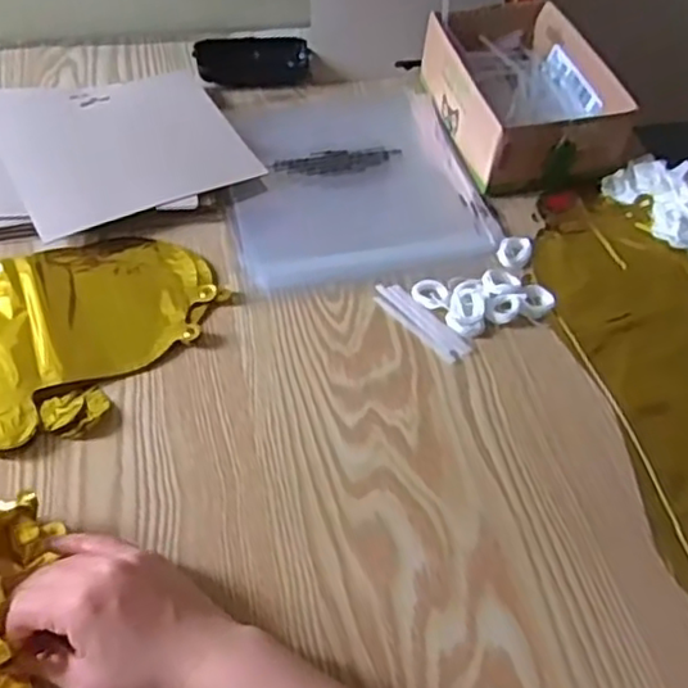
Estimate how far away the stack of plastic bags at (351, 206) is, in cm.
68.3
